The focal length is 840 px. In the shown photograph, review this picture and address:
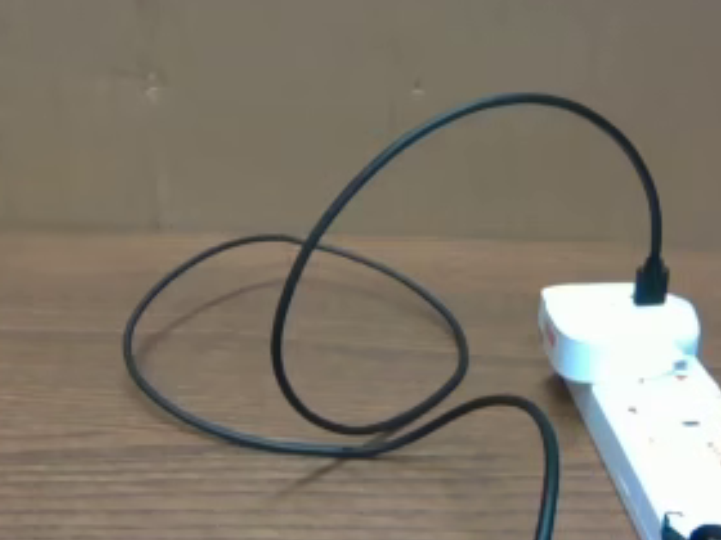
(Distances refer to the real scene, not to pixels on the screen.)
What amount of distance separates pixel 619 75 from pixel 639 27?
1.31 inches

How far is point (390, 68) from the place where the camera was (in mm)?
582

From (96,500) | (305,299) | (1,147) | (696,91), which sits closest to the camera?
(96,500)

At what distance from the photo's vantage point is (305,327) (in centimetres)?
50.9

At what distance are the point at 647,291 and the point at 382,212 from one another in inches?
9.85

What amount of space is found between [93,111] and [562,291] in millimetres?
367

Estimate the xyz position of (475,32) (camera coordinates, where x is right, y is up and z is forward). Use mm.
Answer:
(75, 160, 569)

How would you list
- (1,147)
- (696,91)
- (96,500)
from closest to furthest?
(96,500) < (696,91) < (1,147)

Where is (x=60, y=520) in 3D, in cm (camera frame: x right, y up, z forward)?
(-13.2, -11.0, 35.5)

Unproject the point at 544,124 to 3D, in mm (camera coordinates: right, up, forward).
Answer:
(126, 101, 595)

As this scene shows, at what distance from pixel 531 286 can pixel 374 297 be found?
10.4 centimetres

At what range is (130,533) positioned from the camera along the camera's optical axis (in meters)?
0.35

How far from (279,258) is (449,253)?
121 mm

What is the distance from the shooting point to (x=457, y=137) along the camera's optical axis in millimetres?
601

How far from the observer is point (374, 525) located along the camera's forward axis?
14.19 inches

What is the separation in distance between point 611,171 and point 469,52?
132mm

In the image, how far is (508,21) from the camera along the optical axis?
0.56 metres

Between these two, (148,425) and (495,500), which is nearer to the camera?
(495,500)

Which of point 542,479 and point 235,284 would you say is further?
point 235,284

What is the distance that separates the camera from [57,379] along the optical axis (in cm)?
45.2

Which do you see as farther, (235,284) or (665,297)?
(235,284)

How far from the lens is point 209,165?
0.62 metres

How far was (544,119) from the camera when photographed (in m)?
0.59
